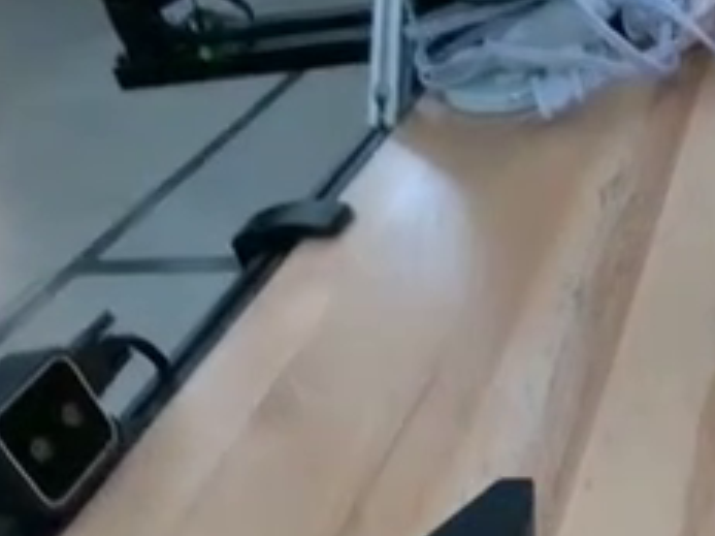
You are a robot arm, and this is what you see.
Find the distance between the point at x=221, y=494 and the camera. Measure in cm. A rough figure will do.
37 centimetres.
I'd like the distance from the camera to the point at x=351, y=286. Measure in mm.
475 millimetres.
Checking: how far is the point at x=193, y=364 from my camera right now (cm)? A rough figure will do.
46 centimetres.
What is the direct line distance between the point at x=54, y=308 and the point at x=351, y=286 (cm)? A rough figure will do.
224 centimetres.
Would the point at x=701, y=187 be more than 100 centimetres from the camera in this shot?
Nope.
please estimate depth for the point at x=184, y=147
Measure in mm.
3302 millimetres.
